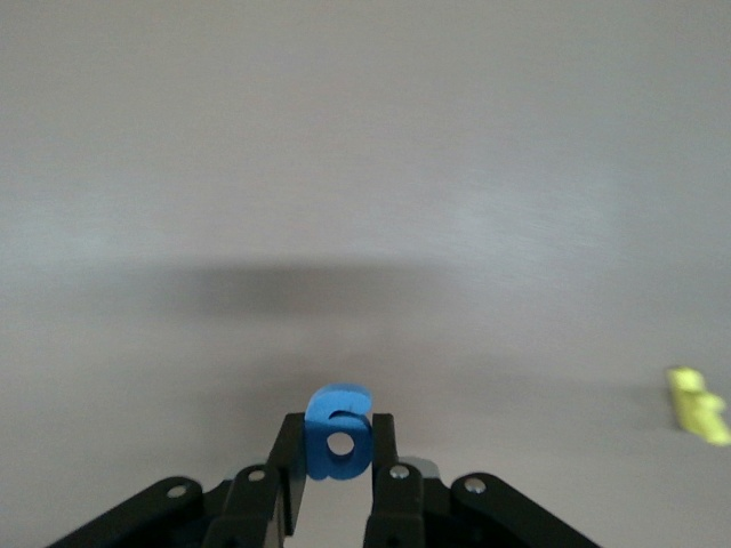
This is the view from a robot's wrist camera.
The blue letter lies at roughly 14.6 centimetres from the camera.
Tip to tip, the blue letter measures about 3.3 centimetres.
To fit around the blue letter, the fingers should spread 2.2 centimetres.
